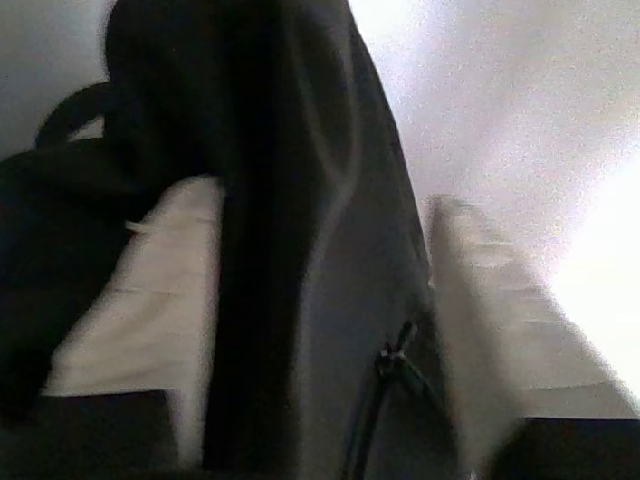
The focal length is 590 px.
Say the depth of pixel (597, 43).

approx. 13.0 in

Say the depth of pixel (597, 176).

approx. 14.8 in

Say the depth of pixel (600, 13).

approx. 12.6 in

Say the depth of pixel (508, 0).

approx. 12.9 in

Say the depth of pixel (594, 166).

approx. 14.7 in

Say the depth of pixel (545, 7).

approx. 12.8 in

